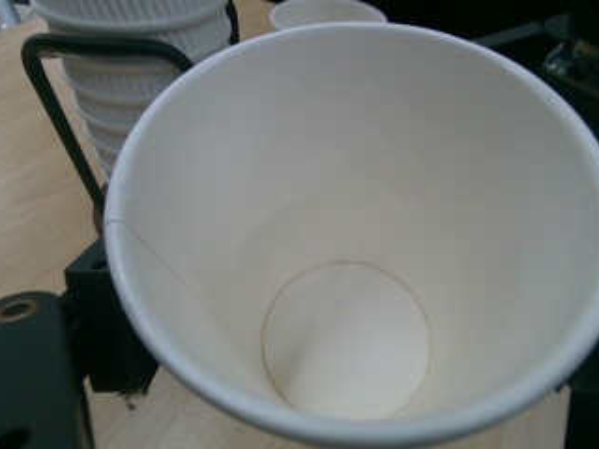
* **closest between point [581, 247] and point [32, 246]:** point [581, 247]
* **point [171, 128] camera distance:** 7.9 cm
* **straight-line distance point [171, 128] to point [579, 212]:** 7.2 cm
